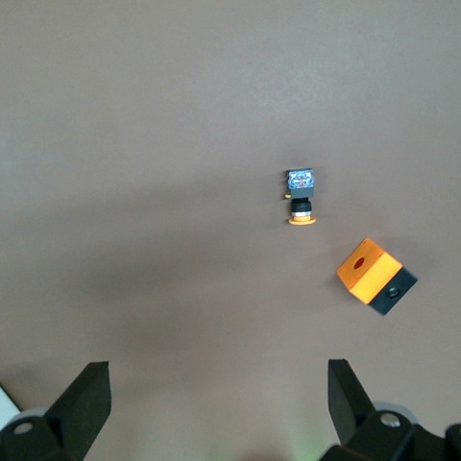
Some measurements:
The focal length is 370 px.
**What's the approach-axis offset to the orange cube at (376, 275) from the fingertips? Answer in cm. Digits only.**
33.1

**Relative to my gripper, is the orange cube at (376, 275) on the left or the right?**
right

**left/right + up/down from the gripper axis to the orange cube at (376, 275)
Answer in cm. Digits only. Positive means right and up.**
[+19.2, -3.7]

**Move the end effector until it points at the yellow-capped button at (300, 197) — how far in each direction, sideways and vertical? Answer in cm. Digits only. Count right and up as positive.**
[+9.3, +6.6]

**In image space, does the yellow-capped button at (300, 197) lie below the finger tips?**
no

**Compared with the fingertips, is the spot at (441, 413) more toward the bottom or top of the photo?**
bottom

